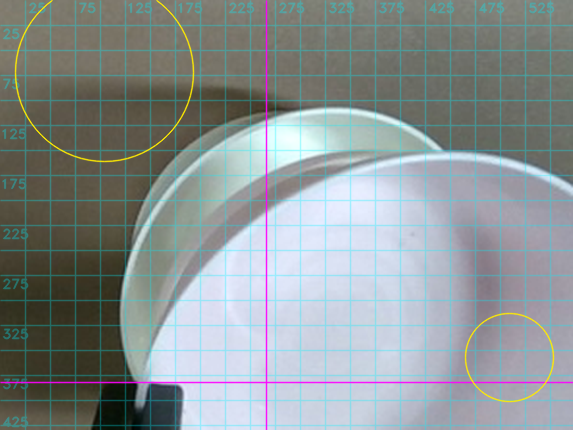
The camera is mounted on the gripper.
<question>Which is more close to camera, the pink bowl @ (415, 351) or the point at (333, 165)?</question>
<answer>The point at (333, 165).</answer>
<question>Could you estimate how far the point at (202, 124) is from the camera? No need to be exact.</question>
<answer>10 inches.</answer>
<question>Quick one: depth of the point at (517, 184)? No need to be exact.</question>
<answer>7 inches.</answer>
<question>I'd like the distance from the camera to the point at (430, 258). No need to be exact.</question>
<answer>8 inches.</answer>
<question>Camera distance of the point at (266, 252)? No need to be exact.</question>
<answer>8 inches.</answer>
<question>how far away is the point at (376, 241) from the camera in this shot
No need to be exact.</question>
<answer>8 inches.</answer>
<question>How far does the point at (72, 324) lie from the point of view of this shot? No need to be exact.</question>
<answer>10 inches.</answer>
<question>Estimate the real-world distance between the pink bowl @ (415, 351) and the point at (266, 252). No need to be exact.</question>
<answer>2 inches.</answer>
